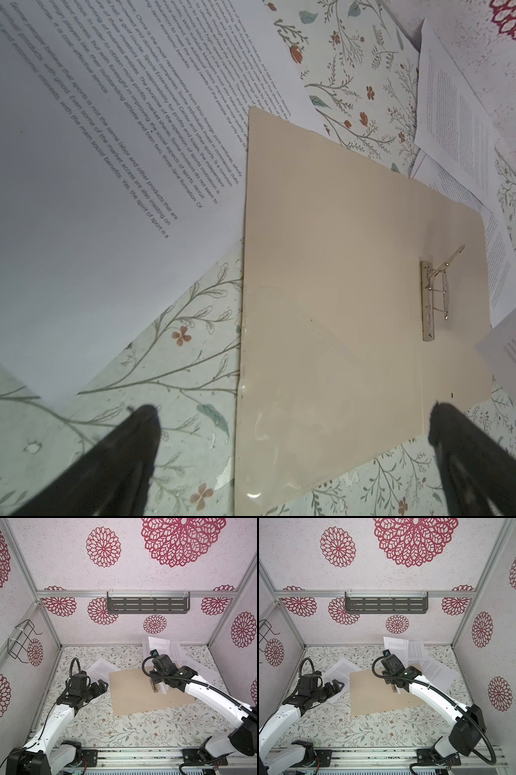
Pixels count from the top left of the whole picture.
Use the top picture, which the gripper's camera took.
Query: Is the fastener near (429,304) right of the gripper or left of it?
Result: right
Query: How much more forward travel do the fingers need to be level with the fastener near (429,304)? Measure in cm.
Result: 26.2 cm
